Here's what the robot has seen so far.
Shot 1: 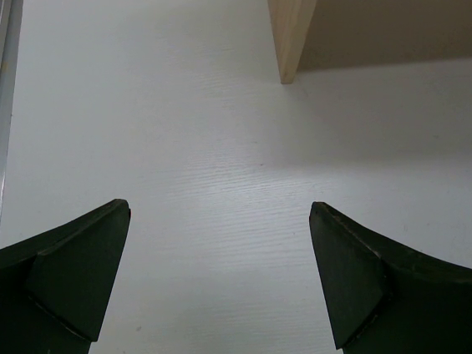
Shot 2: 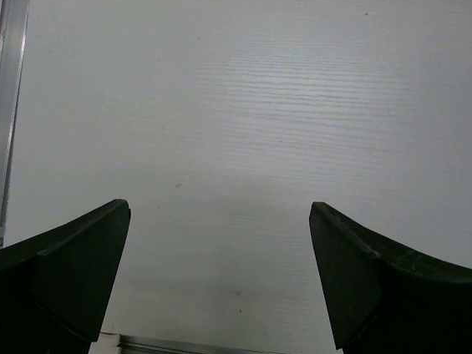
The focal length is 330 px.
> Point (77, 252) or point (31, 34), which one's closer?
point (77, 252)
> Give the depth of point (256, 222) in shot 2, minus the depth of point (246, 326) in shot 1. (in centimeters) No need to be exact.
-5
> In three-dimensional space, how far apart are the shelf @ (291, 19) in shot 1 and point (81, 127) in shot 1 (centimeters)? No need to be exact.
28
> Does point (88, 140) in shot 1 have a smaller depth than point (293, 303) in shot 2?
No.
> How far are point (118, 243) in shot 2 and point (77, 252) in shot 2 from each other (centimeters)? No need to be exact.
4
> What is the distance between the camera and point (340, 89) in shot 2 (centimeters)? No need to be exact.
28
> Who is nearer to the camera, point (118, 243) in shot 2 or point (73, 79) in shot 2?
point (118, 243) in shot 2
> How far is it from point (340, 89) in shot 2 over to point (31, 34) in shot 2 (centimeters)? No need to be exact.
28
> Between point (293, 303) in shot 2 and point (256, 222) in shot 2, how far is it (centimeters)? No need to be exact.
7
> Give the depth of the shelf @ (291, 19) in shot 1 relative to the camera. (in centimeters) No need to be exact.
33
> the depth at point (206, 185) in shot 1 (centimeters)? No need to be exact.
38
